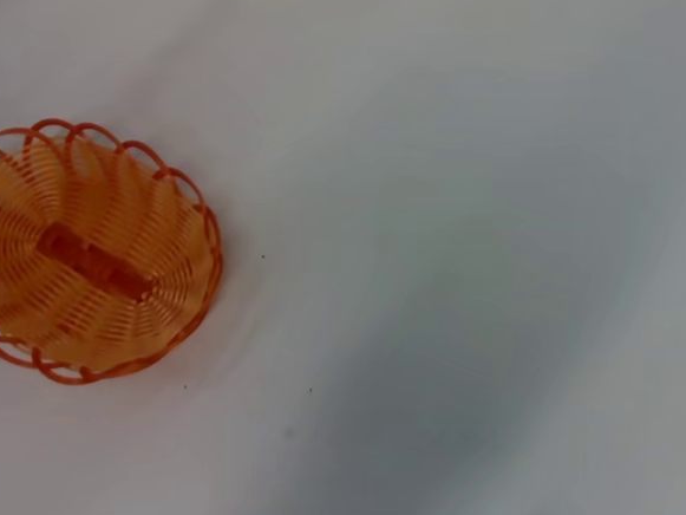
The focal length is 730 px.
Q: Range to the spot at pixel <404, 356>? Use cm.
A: 40.6 centimeters
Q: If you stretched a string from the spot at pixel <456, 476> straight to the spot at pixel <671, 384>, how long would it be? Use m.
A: 0.126 meters
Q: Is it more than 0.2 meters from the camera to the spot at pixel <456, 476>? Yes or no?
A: Yes
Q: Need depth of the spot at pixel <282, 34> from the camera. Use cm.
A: 45.6 centimeters
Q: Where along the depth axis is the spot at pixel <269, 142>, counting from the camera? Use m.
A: 0.439 meters
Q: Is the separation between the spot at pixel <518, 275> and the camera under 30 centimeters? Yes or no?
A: No
